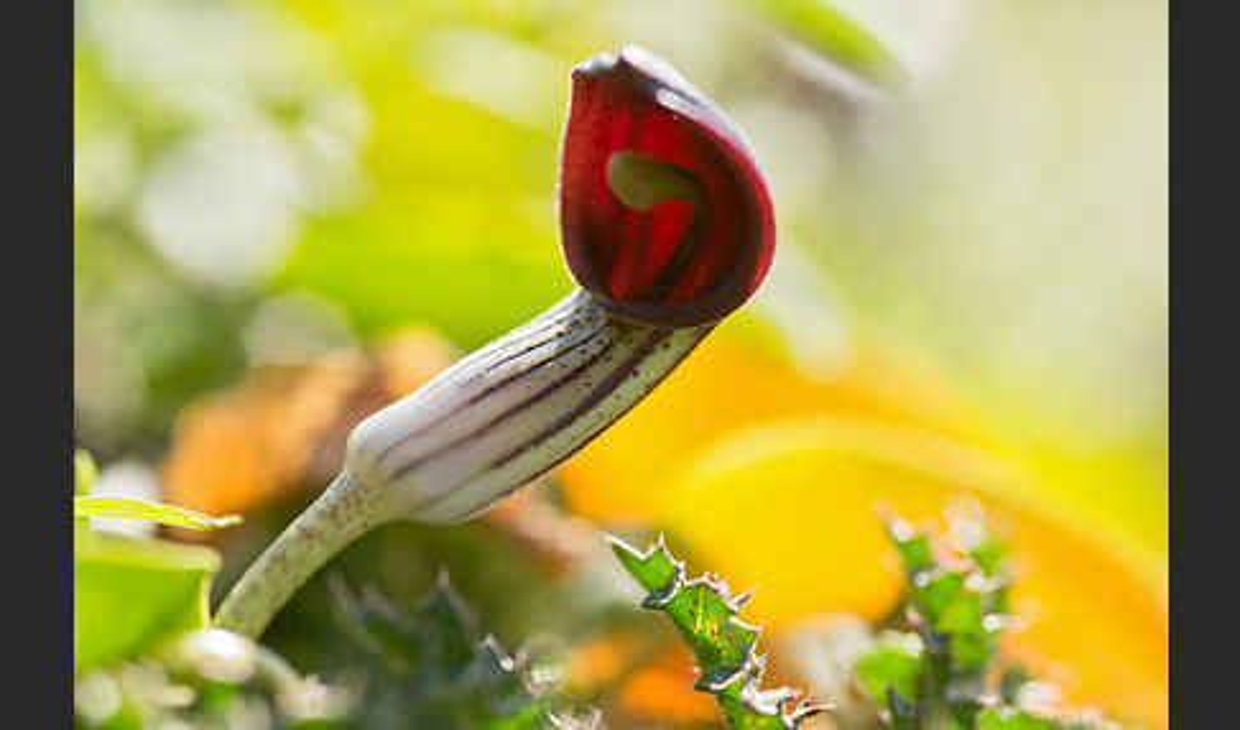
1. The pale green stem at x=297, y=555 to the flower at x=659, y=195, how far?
Just about 3.8 cm.
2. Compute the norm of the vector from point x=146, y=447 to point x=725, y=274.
Approximately 11.4 cm.
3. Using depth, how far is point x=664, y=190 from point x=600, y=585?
Straight line: 8.1 cm.
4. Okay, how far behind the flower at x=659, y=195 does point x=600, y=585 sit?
It's 7.2 cm deeper.
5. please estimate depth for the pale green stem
It's roughly 19.0 cm from the lens.
